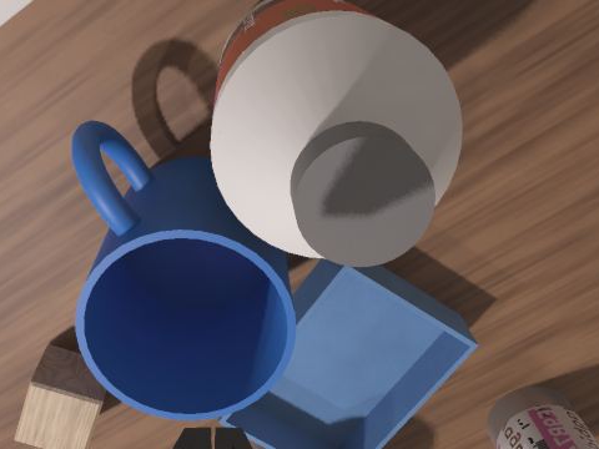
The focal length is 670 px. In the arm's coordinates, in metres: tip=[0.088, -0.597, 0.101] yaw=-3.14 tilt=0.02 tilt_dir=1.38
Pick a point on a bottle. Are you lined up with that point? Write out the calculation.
Bottle: pixel (325, 126)
Going straight down, the gripper lands at: (226, 134)
Error right in the image ≈ 0.025 m
Error up in the image ≈ 0.037 m
Image right, in the arm's axes = (cos(yaw), sin(yaw)) = (cos(-3.14), sin(-3.14)) = (-1.000, -0.002)
Image up, in the arm's axes = (-sin(yaw), cos(yaw)) = (0.002, -1.000)
Move = error right × image right + error up × image up = 0.025 × (-1.000, -0.002) + 0.037 × (0.002, -1.000) = (-0.025, -0.037) m
Goal = tip + move = (0.088, -0.597) + (-0.025, -0.037) = (0.063, -0.634) m
Length of the move = √((-0.025)² + (-0.037)²) = 0.045 m
Lined up (within 0.02 m)? 0.045 ≥ 0.02, so no
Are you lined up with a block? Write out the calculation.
Block: pixel (60, 402)
Going straight down, the gripper lands at: (226, 134)
Error right in the image ≈ -0.078 m
Error up in the image ≈ -0.115 m
Image right, in the arm's axes = (cos(yaw), sin(yaw)) = (cos(-3.14), sin(-3.14)) = (-1.000, -0.002)
Image up, in the arm's axes = (-sin(yaw), cos(yaw)) = (0.002, -1.000)
Move = error right × image right + error up × image up = -0.078 × (-1.000, -0.002) + (-0.115) × (0.002, -1.000) = (0.078, 0.115) m
Goal = tip + move = (0.088, -0.597) + (0.078, 0.115) = (0.166, -0.482) m
Length of the move = √(0.078² + 0.115²) = 0.139 m
Lined up (within 0.02 m)? 0.139 ≥ 0.02, so no
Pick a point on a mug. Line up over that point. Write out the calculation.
Mug: pixel (177, 293)
Going straight down, the gripper lands at: (226, 134)
Error right in the image ≈ -0.025 m
Error up in the image ≈ -0.075 m
Image right, in the arm's axes = (cos(yaw), sin(yaw)) = (cos(-3.14), sin(-3.14)) = (-1.000, -0.002)
Image up, in the arm's axes = (-sin(yaw), cos(yaw)) = (0.002, -1.000)
Move = error right × image right + error up × image up = -0.025 × (-1.000, -0.002) + (-0.075) × (0.002, -1.000) = (0.025, 0.075) m
Goal = tip + move = (0.088, -0.597) + (0.025, 0.075) = (0.113, -0.522) m
Length of the move = √(0.025² + 0.075²) = 0.079 m
Lined up before the move (within 0.02 m)? 0.079 ≥ 0.02, so no
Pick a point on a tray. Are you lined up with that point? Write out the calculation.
Tray: pixel (356, 362)
Going straight down, the gripper lands at: (226, 134)
Error right in the image ≈ 0.062 m
Error up in the image ≈ -0.115 m
Image right, in the arm's axes = (cos(yaw), sin(yaw)) = (cos(-3.14), sin(-3.14)) = (-1.000, -0.002)
Image up, in the arm's axes = (-sin(yaw), cos(yaw)) = (0.002, -1.000)
Move = error right × image right + error up × image up = 0.062 × (-1.000, -0.002) + (-0.115) × (0.002, -1.000) = (-0.062, 0.115) m
Goal = tip + move = (0.088, -0.597) + (-0.062, 0.115) = (0.026, -0.482) m
Length of the move = √((-0.062)² + 0.115²) = 0.131 m
Lined up (within 0.02 m)? 0.131 ≥ 0.02, so no
